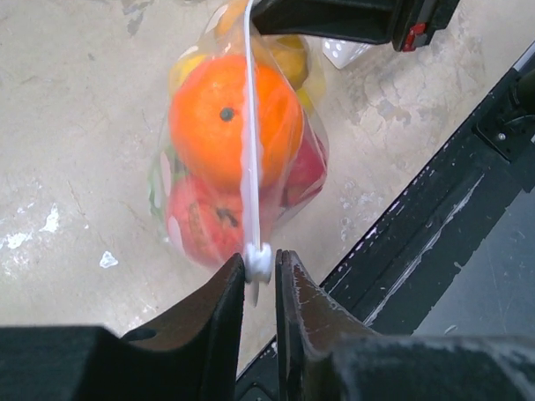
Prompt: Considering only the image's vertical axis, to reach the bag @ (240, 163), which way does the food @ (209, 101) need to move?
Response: down

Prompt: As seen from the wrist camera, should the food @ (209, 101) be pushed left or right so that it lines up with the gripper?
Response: right

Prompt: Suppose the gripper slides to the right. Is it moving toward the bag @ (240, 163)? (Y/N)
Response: N.

